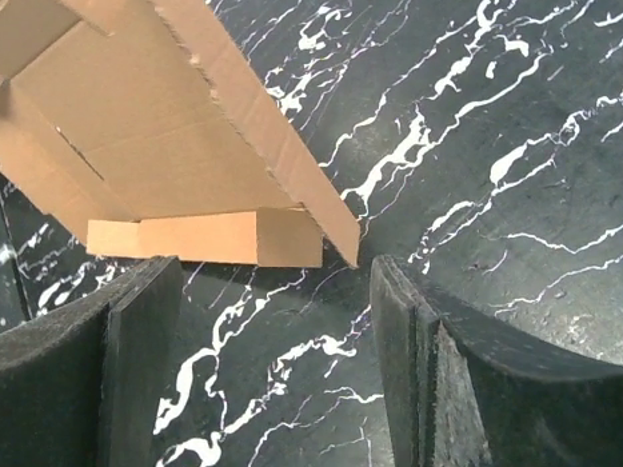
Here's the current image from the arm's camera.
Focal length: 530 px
The picture puts the point at 535,283 at a depth of 10.3 inches.
The point at 600,227 and the point at 396,83 differ in depth, and the closer of them is the point at 600,227.
Of the pair the point at 31,154 and the point at 214,46, the one farther out is the point at 31,154.
The point at 600,227 lies at a distance from the point at 31,154 of about 14.3 inches.
Looking through the camera, the point at 447,43 is about 13.1 inches away.
The Euclidean distance from the point at 447,43 to the point at 535,283 measures 6.5 inches.
